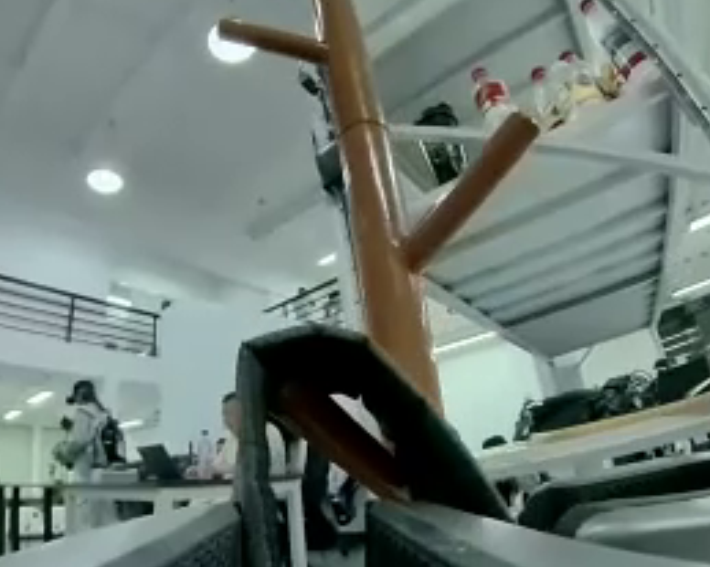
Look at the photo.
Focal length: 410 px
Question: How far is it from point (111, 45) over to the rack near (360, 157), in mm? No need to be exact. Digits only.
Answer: 4749

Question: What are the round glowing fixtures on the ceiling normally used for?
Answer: Lighting the room

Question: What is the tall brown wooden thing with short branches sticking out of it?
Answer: A coat rack

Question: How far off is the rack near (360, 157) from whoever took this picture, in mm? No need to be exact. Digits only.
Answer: 232

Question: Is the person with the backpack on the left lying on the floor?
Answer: No, they're standing

